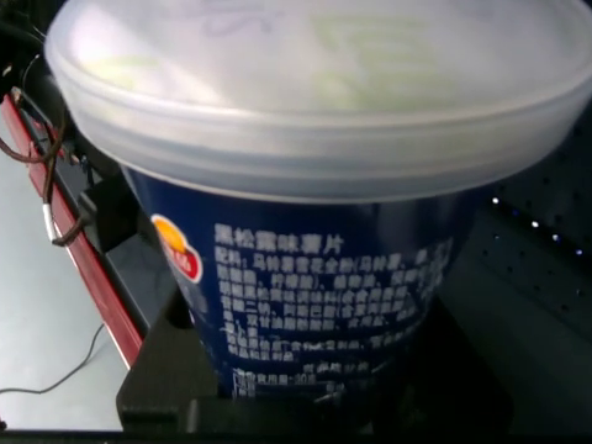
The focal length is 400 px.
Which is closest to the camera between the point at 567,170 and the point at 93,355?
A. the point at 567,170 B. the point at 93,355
A
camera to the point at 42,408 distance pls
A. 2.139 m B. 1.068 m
B
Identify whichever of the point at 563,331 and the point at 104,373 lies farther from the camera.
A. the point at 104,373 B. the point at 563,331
A
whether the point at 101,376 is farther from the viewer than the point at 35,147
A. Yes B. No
A
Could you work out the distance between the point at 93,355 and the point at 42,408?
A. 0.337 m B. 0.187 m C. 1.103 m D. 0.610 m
B
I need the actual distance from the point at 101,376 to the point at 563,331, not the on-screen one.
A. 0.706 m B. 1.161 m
B
